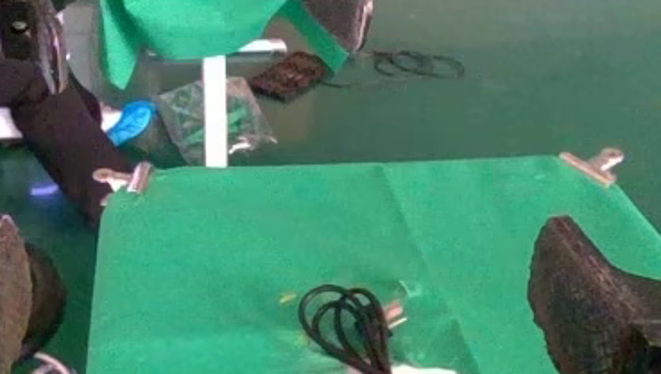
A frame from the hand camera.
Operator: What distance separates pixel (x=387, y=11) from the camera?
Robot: 133.1 inches.
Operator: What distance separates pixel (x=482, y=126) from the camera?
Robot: 104.1 inches.
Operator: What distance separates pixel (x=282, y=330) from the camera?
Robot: 28.0 inches.
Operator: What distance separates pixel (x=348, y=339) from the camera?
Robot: 27.7 inches.
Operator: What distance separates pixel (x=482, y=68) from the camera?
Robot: 117.1 inches.
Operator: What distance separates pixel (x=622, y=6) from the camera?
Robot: 139.3 inches.
